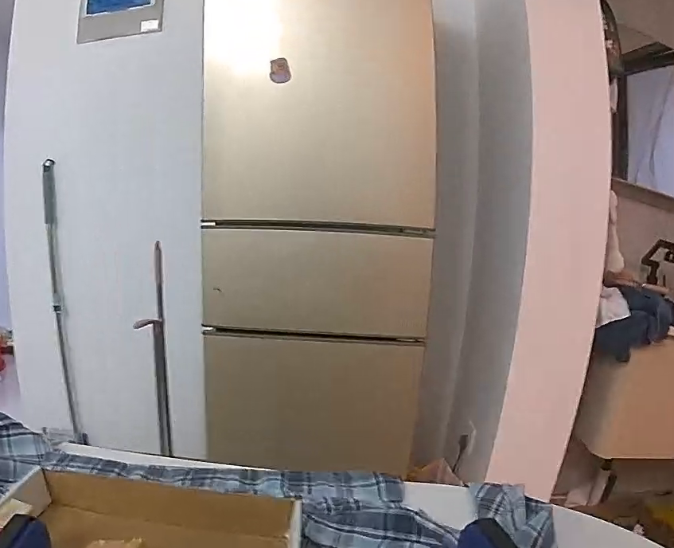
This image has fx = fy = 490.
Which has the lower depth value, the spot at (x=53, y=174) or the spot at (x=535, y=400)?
The spot at (x=535, y=400)
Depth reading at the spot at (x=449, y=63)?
1.52 metres
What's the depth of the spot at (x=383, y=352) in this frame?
1.10 metres
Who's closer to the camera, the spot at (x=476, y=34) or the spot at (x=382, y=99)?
The spot at (x=382, y=99)
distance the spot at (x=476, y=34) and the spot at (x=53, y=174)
1.55 metres
